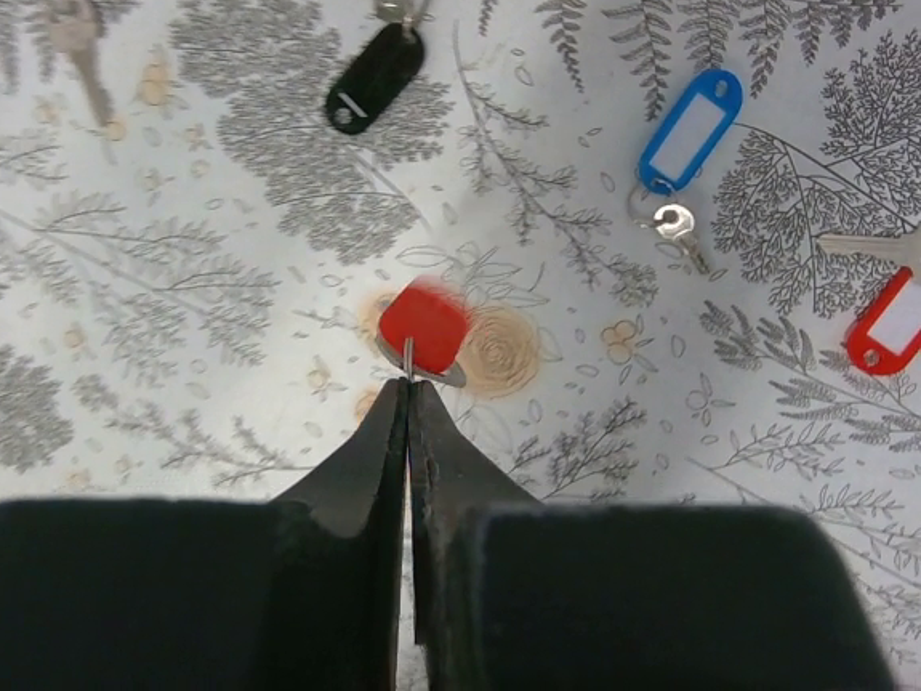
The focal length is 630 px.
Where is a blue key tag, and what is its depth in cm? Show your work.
Pixel: (694, 125)
Edges: (666, 115), (713, 149)
Span in the image = sqrt((713 - 666)^2 + (149 - 115)^2) = 58 px
Physical span: about 2.2 cm
Depth = focal length * physical span / span in the image = 630 * 2.2 / 58 = 23.9 cm
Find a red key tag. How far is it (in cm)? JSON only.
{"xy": [883, 342], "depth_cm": 23.4}
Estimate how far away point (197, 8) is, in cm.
25.1
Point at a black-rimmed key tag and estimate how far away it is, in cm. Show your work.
Pixel: (388, 64)
Edges: (333, 126), (416, 32)
Span in the image = sqrt((416 - 333)^2 + (126 - 32)^2) = 125 px
Physical span: about 4.8 cm
Depth = focal length * physical span / span in the image = 630 * 4.8 / 125 = 24.2 cm
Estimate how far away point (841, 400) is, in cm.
24.6
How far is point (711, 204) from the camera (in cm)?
23.9
